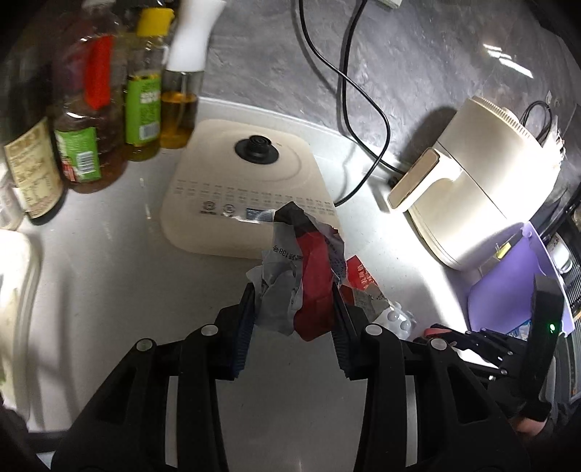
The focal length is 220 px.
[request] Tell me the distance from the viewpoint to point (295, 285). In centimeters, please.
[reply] approximately 10.1 centimeters
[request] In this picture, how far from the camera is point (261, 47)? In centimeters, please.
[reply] approximately 23.0 centimeters
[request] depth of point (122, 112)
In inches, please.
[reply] approximately 6.3 inches
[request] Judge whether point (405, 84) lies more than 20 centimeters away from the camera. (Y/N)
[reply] Y
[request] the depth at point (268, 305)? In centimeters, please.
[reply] approximately 10.4 centimeters
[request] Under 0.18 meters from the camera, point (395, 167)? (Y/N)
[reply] N
